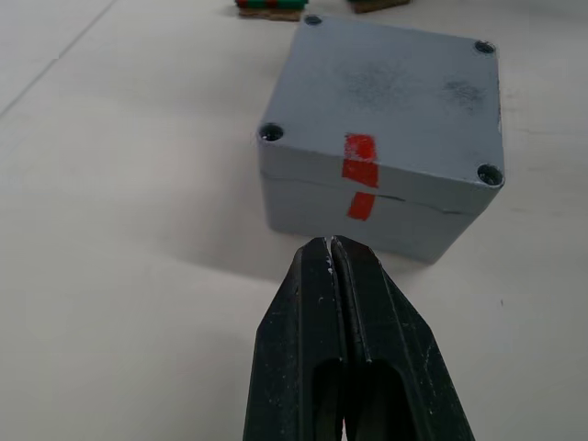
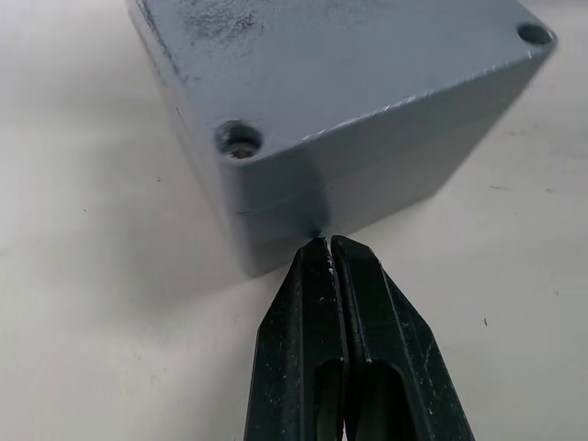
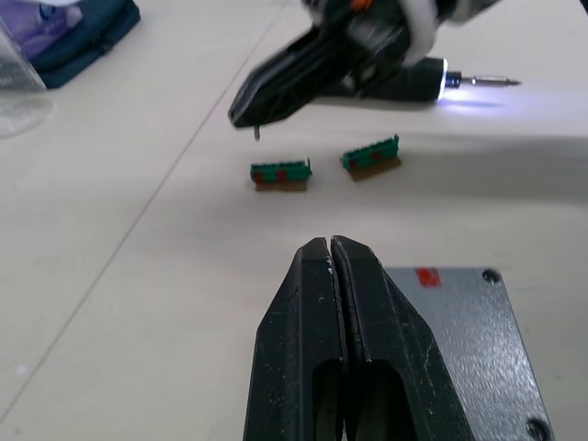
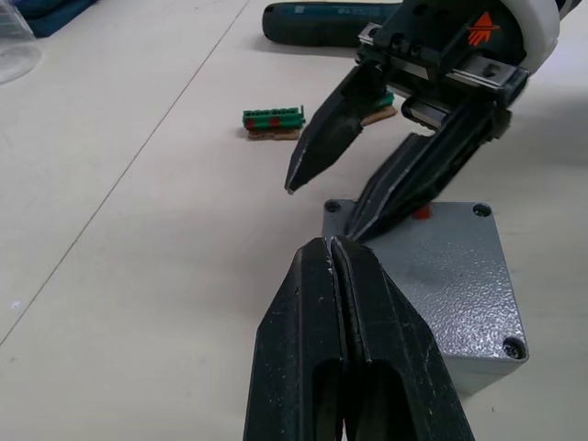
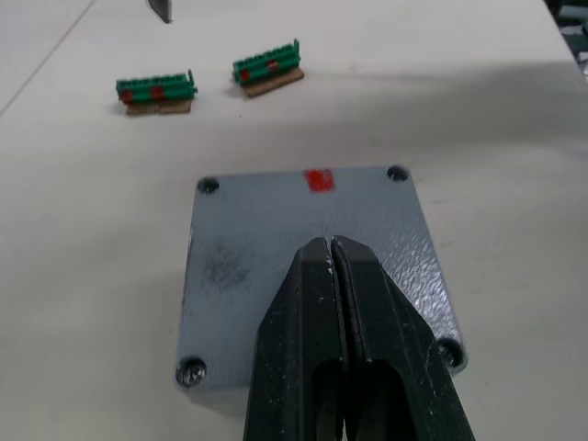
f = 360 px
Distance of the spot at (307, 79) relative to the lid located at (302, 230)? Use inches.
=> 6 inches.
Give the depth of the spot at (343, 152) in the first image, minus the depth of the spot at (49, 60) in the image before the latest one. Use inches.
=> -12 inches.
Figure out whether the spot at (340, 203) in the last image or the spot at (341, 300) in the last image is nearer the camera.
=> The spot at (341, 300) in the last image.
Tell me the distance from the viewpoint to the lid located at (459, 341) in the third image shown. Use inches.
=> 6 inches.
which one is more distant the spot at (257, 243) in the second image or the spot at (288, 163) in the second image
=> The spot at (257, 243) in the second image.
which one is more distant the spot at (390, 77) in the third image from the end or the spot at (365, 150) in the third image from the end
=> The spot at (365, 150) in the third image from the end.
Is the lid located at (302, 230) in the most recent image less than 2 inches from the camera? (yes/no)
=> No.
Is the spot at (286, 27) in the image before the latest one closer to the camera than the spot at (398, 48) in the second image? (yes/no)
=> No.
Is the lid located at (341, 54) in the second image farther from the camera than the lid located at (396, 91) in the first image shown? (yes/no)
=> No.
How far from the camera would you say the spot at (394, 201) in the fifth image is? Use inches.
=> 5 inches.
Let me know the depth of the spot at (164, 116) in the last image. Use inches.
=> 9 inches.
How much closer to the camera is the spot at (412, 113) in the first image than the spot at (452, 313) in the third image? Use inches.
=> 1 inch.
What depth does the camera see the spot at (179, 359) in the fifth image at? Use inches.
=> 3 inches.
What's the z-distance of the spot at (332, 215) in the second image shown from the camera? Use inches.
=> 4 inches.
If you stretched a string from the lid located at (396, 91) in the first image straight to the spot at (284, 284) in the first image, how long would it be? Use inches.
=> 4 inches.
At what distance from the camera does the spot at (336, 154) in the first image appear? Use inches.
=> 5 inches.
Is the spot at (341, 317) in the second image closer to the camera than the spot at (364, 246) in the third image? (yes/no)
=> Yes.
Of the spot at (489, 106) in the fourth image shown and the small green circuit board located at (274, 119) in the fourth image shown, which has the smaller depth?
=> The spot at (489, 106) in the fourth image shown.
